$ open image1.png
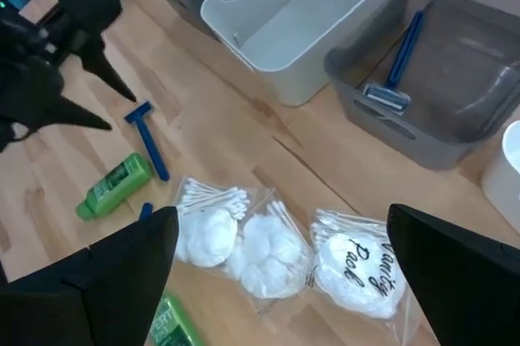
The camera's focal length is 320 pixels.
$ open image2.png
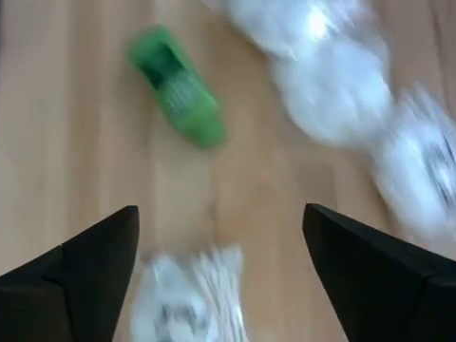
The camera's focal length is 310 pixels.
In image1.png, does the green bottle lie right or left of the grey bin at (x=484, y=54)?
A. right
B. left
B
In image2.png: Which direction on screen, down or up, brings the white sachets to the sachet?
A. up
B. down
B
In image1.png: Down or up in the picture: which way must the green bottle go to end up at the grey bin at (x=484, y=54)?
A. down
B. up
B
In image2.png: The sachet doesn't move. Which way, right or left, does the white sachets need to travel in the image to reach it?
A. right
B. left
B
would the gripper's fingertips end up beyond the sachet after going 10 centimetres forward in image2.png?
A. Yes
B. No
A
